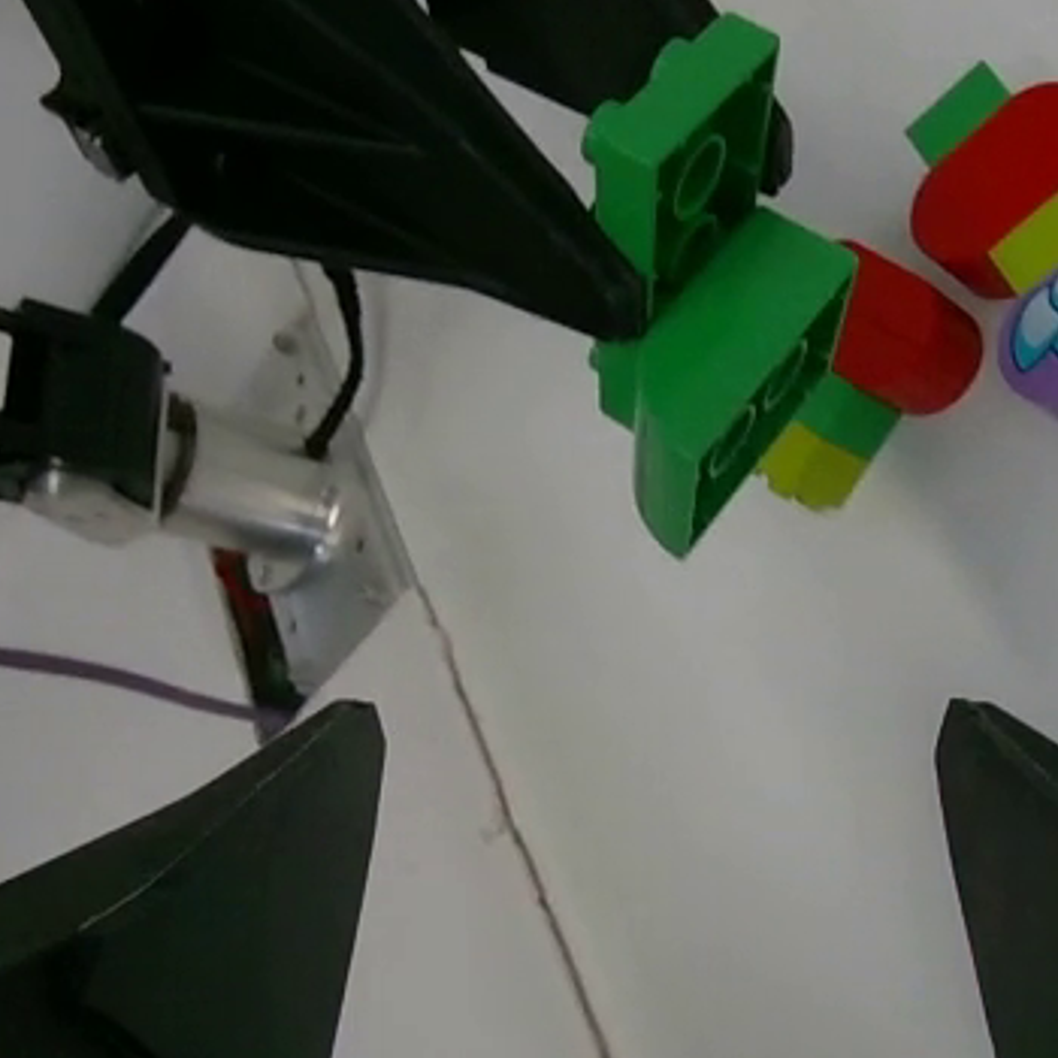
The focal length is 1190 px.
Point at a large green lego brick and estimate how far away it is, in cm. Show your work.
Pixel: (675, 155)
Endpoints: (608, 231), (775, 52)
Span in the image = √((775 − 608)² + (231 − 52)²) = 245 px
True span ≈ 3.5 cm
Distance from the camera = focal length × true span / span in the image = 1190 × 3.5 / 245 = 17.0 cm
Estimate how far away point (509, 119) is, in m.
0.16
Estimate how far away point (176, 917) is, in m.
0.09
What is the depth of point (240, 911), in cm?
9.8
